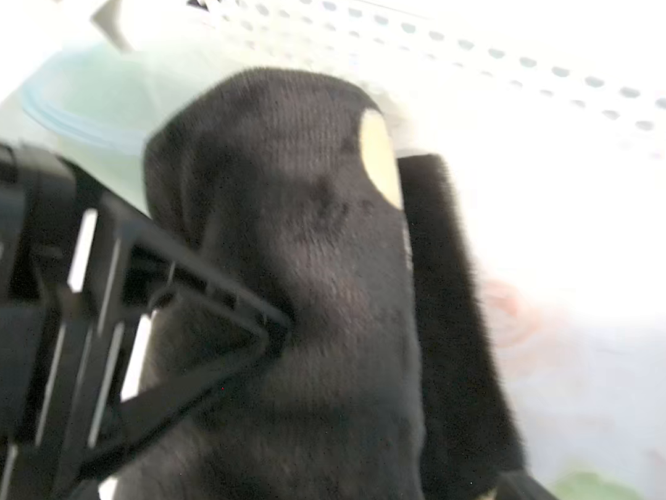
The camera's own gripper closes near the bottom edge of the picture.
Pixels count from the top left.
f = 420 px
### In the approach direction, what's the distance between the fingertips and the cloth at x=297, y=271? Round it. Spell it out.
Three inches.

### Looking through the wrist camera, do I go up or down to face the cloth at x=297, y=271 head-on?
Up.

